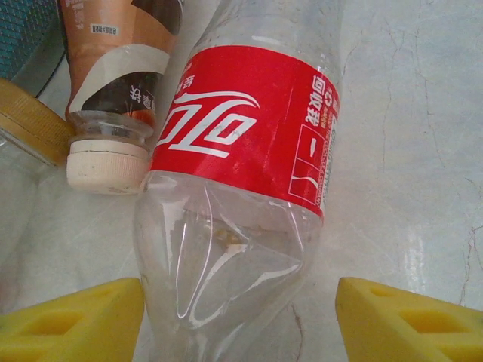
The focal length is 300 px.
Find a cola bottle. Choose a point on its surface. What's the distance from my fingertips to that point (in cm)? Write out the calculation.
Where the fingertips would meet: pixel (239, 294), depth: about 9.3 cm
Cola bottle: pixel (249, 151), depth: about 8.3 cm
Ahead = object depth - fingertip depth = 8.3 - 9.3 = -1.0 cm
Right of the fingertips: about 0.3 cm
Down from the fingertips: about -4.4 cm
Straight-line distance = sqrt(ahead^2 + right^2 + down^2) = sqrt((-1.0)^2 + 0.3^2 + (-4.4)^2) = 4.5 cm
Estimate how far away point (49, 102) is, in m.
0.159
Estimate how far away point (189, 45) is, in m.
0.168
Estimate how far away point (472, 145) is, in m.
0.144
